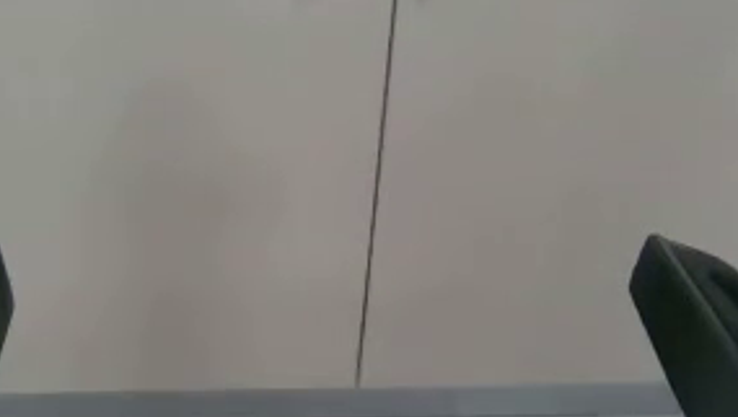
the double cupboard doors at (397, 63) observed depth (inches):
25
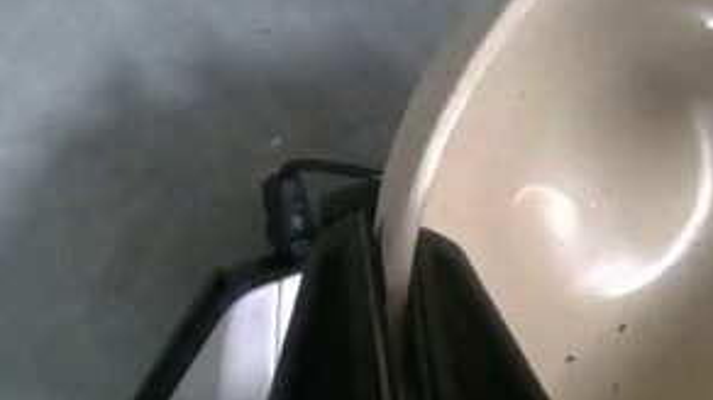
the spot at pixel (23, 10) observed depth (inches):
23
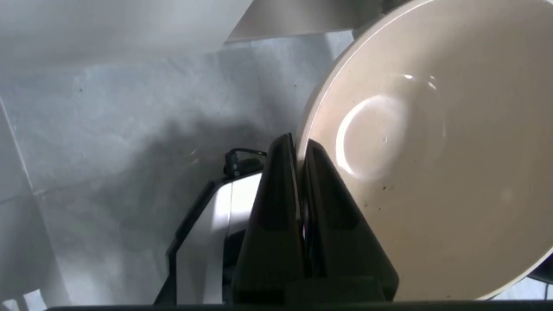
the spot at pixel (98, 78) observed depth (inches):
24
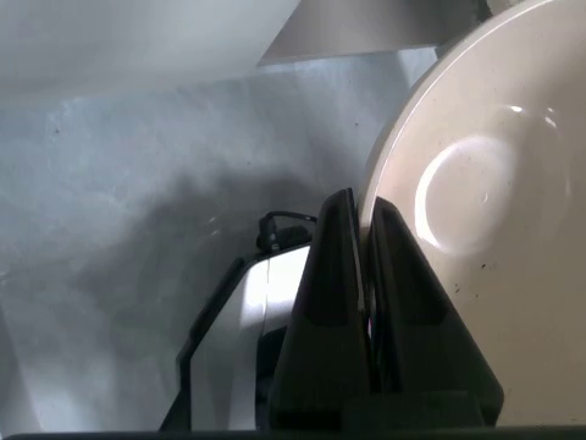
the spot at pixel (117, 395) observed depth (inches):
28
